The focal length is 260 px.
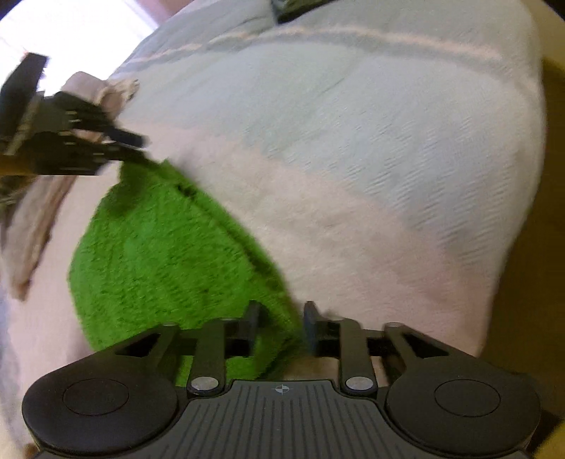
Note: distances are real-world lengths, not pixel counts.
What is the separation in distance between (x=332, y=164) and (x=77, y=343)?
0.442 meters

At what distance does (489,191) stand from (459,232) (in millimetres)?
50

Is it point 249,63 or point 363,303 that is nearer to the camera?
point 363,303

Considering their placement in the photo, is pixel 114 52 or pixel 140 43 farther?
pixel 114 52

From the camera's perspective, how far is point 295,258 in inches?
8.18

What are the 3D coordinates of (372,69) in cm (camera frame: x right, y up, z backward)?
(11.1, 20.8, -23.8)

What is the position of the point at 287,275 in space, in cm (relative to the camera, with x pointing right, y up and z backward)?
(0.8, -2.3, -20.4)

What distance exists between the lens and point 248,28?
1.290 feet

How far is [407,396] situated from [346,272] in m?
0.142

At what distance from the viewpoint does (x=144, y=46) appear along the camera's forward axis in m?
0.725

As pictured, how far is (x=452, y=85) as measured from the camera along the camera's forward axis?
0.627 ft

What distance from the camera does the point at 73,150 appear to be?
17.7cm

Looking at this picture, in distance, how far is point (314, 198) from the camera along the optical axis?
218 mm

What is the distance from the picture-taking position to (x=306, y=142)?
23.9 centimetres

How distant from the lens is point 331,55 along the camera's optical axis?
270 millimetres

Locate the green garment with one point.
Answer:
[169, 254]

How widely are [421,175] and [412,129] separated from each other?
5.2cm

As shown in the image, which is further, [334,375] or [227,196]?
[227,196]
